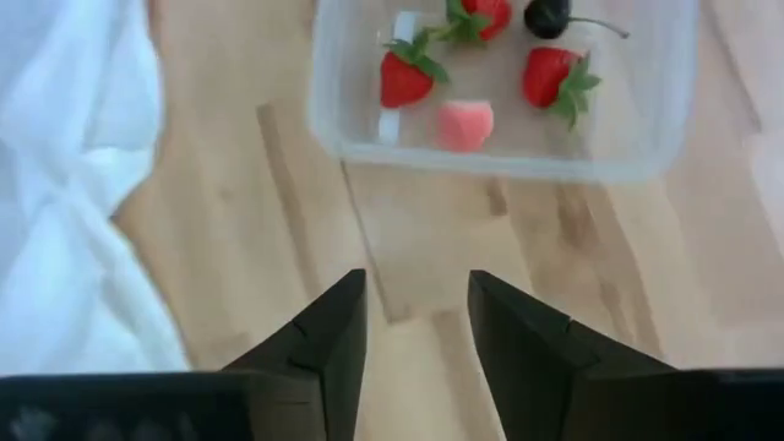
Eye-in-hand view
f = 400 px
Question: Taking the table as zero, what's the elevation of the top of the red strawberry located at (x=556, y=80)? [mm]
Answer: 21

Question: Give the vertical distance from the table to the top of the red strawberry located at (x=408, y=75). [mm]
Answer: 33

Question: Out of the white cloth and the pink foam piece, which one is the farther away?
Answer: white cloth

